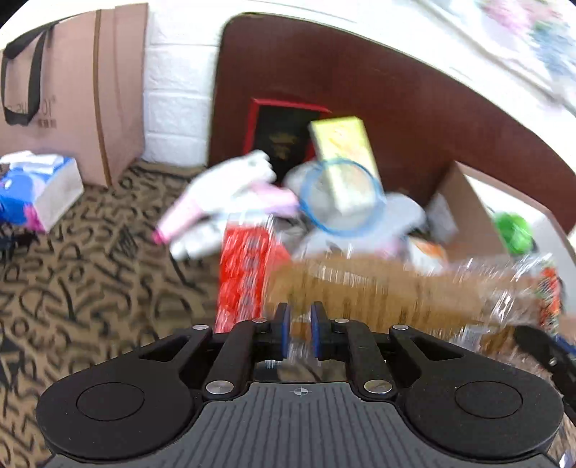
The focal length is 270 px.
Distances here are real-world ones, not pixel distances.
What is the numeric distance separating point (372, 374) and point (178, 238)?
0.241m

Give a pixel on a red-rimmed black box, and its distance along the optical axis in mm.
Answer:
[284, 133], 336 mm

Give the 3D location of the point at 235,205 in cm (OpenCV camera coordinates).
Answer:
(-7.0, -4.3, 28.7)

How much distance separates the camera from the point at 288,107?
0.997 ft

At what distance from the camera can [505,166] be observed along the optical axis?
0.353m

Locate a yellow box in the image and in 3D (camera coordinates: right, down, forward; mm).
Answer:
(343, 154), at (56, -114, 322)

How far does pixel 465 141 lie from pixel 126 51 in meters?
0.505

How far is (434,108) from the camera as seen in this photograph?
311 mm

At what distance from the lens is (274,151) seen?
354 millimetres

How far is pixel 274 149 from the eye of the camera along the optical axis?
0.352 m

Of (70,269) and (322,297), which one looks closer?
(322,297)

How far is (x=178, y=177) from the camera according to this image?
1.182 feet

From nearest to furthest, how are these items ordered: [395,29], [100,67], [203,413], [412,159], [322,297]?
[203,413] → [322,297] → [100,67] → [395,29] → [412,159]

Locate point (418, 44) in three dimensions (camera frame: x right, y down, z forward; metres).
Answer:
(0.165, -0.275, 0.266)

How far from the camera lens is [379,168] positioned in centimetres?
39.0

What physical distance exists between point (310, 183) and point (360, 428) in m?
0.301

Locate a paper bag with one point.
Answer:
(72, 90)

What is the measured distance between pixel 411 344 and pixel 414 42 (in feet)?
1.248

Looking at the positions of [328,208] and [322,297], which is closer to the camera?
[322,297]

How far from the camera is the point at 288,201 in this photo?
319mm

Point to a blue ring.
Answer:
[338, 198]
